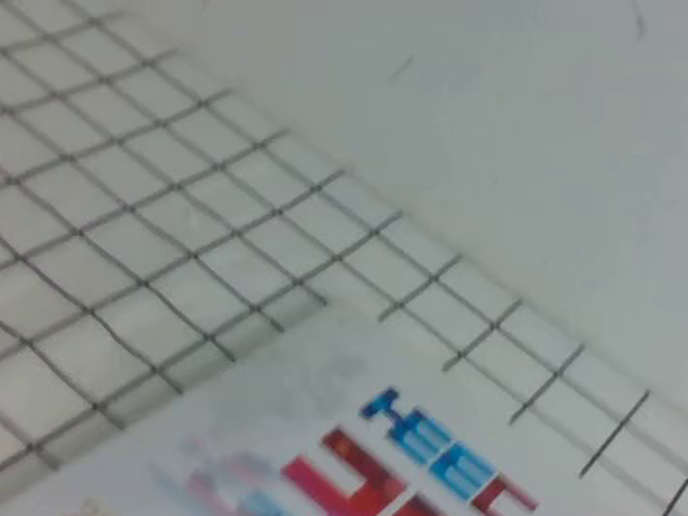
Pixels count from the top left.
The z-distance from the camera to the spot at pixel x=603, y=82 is 612 millimeters.
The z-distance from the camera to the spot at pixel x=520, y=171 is 668 millimeters.
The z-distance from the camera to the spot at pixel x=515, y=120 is 655 millimeters.
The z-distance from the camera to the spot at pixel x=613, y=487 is 613 millimeters.
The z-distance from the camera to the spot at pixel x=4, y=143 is 657 millimeters.
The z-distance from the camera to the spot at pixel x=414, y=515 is 543 millimeters.
